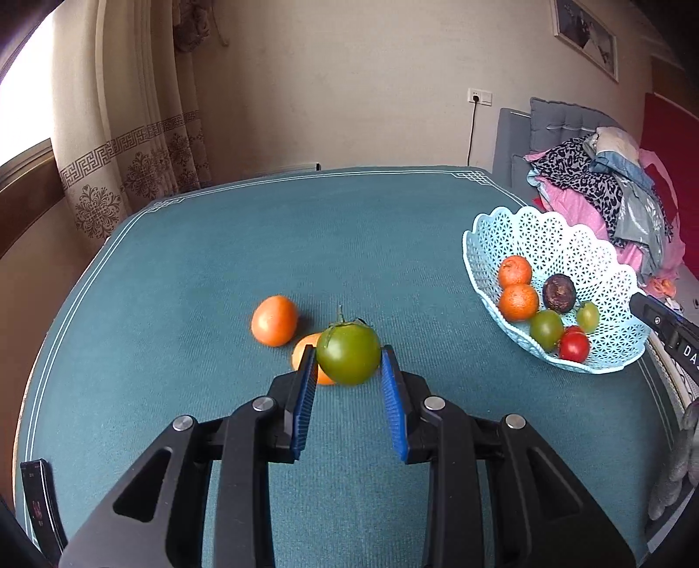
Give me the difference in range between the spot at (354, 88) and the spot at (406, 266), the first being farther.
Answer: 81.9 cm
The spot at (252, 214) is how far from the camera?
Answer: 37.5 cm
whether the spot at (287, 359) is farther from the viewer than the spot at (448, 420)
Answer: yes
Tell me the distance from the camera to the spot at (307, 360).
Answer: 10.8 cm
